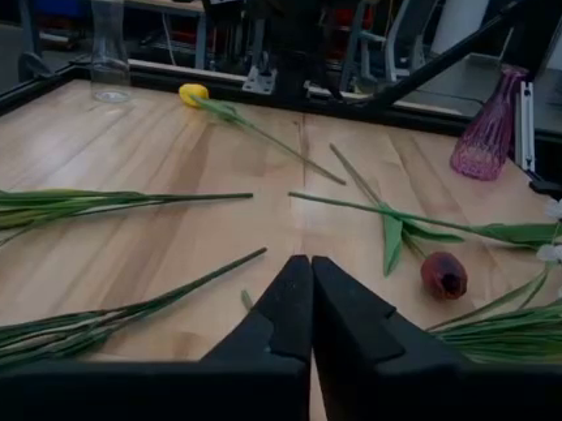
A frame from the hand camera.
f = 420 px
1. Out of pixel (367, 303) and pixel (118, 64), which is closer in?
Pixel (367, 303), by the look of it.
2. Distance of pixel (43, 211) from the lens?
I'd estimate 34.1 centimetres.
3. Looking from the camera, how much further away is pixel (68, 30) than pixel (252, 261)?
Estimated 322.2 centimetres.
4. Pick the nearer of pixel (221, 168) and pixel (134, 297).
Pixel (134, 297), I think.
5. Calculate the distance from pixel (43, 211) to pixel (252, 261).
17.5 centimetres or so.
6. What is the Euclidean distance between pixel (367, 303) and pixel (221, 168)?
Straight line: 41.3 centimetres.
